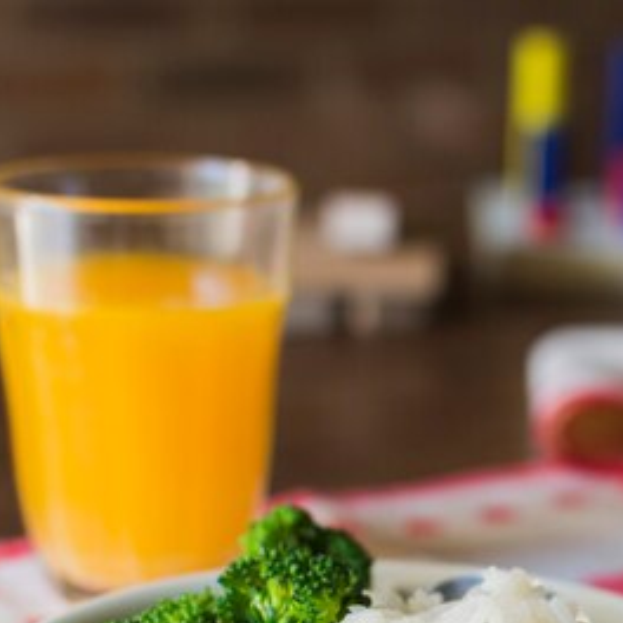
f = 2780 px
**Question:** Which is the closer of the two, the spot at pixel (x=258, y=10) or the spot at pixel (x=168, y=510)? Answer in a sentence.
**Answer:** Comparing how far the spot at pixel (x=258, y=10) and the spot at pixel (x=168, y=510) are from the camera, the nearer is the spot at pixel (x=168, y=510).

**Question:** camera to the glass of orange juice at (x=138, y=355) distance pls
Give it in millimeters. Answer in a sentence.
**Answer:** From the lens, the glass of orange juice at (x=138, y=355) is about 707 millimeters away.

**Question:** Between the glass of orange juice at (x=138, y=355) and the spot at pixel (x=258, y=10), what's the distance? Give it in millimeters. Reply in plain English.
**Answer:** Straight-line distance, the glass of orange juice at (x=138, y=355) to the spot at pixel (x=258, y=10): 802 millimeters.

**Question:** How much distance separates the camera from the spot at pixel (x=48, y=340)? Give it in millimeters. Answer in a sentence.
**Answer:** Looking through the camera, the spot at pixel (x=48, y=340) is about 709 millimeters away.

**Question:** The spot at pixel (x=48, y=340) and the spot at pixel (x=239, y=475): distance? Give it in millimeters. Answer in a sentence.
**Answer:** The distance from the spot at pixel (x=48, y=340) to the spot at pixel (x=239, y=475) is 63 millimeters.

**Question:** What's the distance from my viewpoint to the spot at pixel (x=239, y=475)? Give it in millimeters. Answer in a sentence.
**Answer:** The camera sees the spot at pixel (x=239, y=475) at a depth of 734 millimeters.

